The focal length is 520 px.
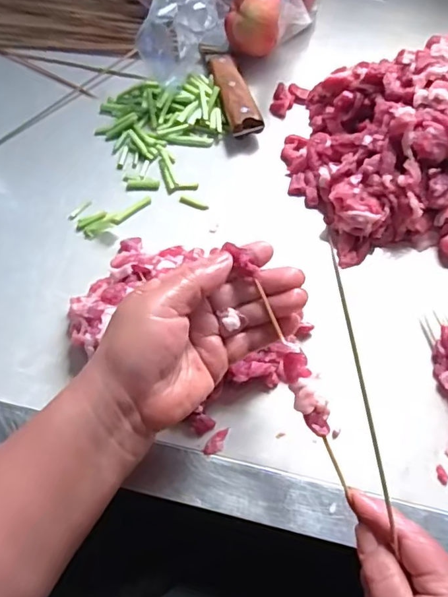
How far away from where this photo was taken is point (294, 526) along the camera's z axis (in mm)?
365

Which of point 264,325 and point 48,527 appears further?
point 264,325

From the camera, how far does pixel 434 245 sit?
464 mm

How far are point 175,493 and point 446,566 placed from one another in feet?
0.59

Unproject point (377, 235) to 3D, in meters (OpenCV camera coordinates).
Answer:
(0.134, -0.055, 0.450)

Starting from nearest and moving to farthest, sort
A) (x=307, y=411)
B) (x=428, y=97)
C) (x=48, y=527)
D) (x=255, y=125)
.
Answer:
(x=48, y=527) < (x=307, y=411) < (x=428, y=97) < (x=255, y=125)

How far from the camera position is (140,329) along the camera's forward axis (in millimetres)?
298

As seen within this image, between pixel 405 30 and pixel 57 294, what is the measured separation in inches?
20.04

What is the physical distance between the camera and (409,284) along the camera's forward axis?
0.46m

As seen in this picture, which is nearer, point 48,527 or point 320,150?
point 48,527

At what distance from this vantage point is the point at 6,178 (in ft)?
1.64

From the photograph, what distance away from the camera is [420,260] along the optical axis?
0.47m

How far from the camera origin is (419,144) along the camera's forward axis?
43.4 centimetres

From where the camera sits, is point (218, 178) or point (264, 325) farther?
point (218, 178)

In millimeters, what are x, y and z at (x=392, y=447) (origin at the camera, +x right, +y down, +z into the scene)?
(125, 110, 383)

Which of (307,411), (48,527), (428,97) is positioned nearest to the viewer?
(48,527)

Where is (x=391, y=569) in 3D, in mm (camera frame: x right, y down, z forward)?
(96, 156, 299)

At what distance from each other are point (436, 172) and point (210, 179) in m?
0.20

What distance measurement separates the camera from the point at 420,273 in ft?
1.52

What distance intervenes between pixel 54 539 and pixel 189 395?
108mm

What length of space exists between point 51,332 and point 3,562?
0.19 m

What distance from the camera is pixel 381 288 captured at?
45.7cm

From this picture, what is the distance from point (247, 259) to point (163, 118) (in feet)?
0.84
